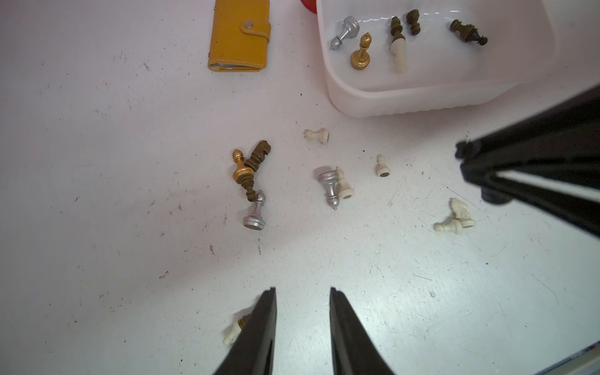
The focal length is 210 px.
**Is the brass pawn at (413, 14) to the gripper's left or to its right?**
Right

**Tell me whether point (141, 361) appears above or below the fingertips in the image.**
Below

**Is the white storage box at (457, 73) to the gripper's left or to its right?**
Right

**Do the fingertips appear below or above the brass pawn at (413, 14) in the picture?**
Below

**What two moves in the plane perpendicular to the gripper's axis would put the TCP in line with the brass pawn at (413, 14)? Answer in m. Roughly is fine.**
Right 0.15m / up 0.15m

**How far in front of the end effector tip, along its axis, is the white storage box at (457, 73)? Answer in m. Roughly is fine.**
Around 0.25m

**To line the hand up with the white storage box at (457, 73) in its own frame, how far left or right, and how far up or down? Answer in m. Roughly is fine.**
Right 0.21m / up 0.09m

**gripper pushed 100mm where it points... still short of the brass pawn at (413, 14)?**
Yes

